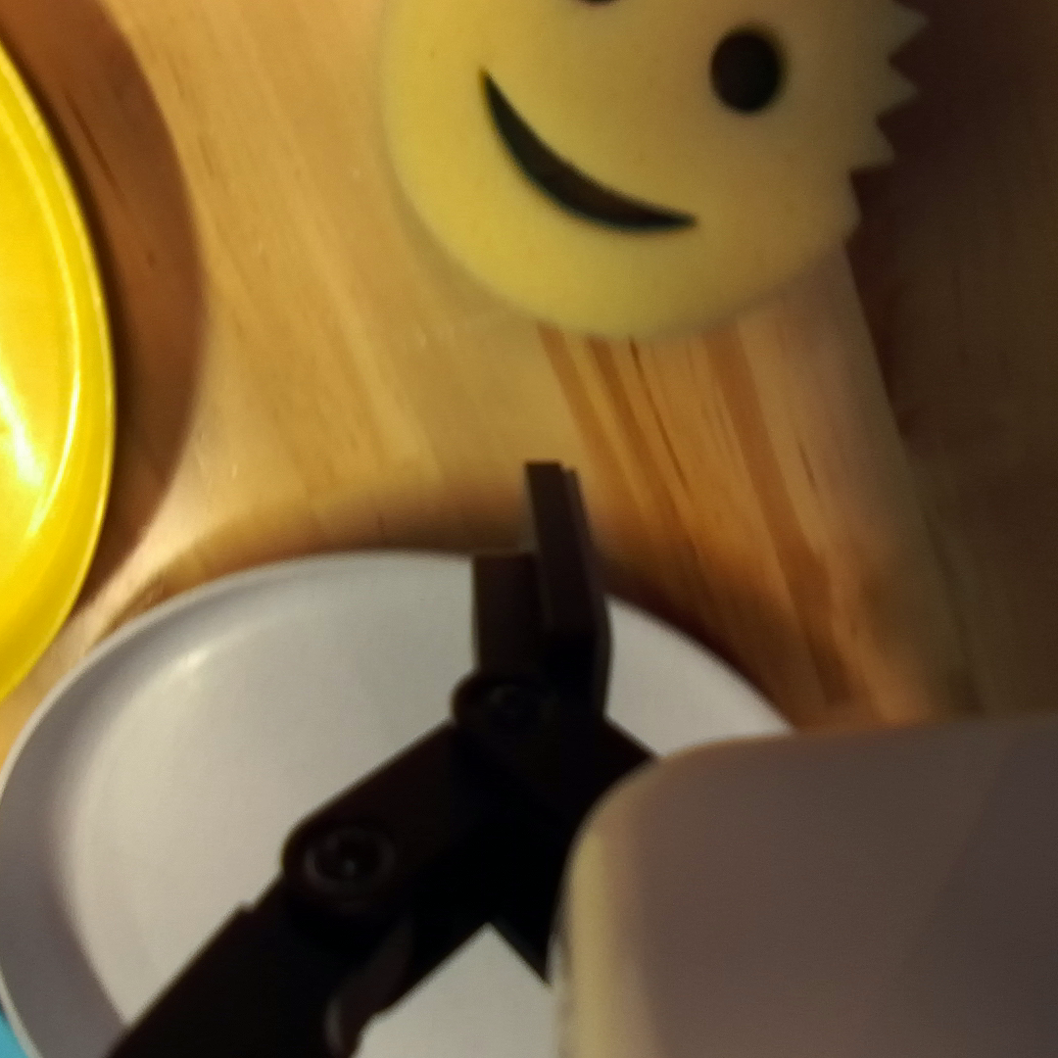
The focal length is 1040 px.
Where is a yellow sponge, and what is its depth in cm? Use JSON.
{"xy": [633, 137], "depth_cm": 18.4}
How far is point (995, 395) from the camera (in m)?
0.24
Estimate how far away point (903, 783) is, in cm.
7.4
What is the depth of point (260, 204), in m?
0.24
